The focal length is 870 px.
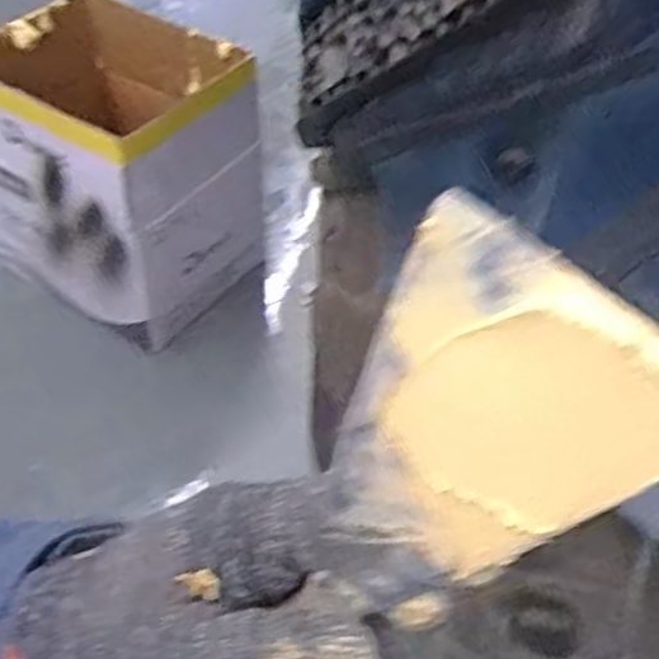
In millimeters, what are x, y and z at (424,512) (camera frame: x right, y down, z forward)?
(26, 50, 242)

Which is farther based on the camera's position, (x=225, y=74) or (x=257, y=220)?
(x=257, y=220)

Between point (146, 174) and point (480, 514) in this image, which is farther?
point (146, 174)

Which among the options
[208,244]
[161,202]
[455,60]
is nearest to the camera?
[455,60]

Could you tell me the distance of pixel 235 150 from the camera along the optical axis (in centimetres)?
119.2

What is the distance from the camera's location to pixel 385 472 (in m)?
0.239

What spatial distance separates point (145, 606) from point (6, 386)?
3.709ft

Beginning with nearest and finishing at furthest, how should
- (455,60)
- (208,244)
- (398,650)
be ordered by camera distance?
(455,60) < (398,650) < (208,244)

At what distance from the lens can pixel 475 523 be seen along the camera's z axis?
0.240 m

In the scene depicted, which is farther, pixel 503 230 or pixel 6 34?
pixel 6 34

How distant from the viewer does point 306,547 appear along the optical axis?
0.824 feet

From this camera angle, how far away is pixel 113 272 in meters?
1.224

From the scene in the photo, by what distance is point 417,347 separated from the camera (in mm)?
222

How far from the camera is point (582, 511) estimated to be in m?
0.232

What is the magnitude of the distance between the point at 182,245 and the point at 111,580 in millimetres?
982

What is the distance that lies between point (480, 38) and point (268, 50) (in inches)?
66.03

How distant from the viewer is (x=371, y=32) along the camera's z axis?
47.0 cm

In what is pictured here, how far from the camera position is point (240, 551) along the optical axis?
0.251m

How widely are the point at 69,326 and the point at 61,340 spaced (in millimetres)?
23

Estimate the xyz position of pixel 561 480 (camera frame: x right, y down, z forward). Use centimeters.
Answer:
(6.1, 3.9, 22.8)

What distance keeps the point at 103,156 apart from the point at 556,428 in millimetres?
950

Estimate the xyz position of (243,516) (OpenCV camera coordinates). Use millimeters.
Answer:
(-25, 55, 257)
